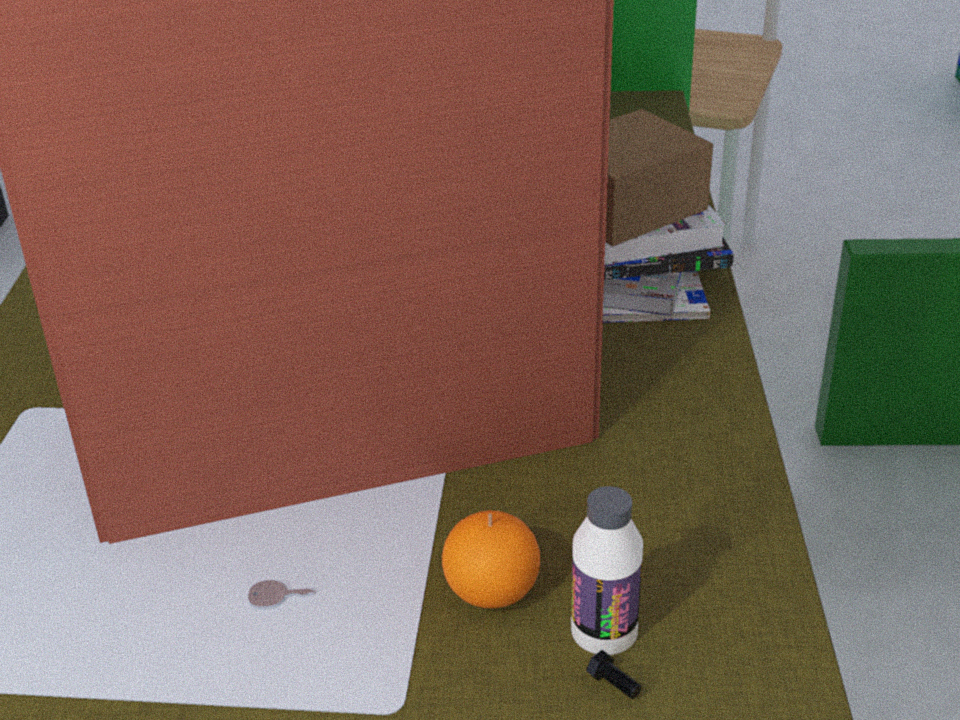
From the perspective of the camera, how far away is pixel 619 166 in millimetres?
1225

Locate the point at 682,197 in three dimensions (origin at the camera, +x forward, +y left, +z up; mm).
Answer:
(1274, -204, 164)

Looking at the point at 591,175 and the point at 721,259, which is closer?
the point at 591,175

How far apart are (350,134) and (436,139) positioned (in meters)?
0.063

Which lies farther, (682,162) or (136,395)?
(682,162)

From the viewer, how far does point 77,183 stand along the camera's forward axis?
843 mm

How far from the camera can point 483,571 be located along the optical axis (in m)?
0.904

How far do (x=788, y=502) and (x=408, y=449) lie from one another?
315 millimetres

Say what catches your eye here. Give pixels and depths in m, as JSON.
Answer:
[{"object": "bolt", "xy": [612, 674], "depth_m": 0.871}, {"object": "key", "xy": [272, 594], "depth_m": 0.955}]

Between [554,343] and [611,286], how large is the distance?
9.83 inches

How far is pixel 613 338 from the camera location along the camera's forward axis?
1.239m

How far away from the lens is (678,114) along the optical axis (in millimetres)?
1677

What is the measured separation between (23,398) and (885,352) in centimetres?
140.6

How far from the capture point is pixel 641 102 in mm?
1712

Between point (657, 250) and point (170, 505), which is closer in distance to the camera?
point (170, 505)

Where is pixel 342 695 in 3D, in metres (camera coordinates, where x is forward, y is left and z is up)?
(0.877, 0.095, -0.233)

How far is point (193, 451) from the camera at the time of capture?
3.237ft

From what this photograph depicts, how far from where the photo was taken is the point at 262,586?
962 mm
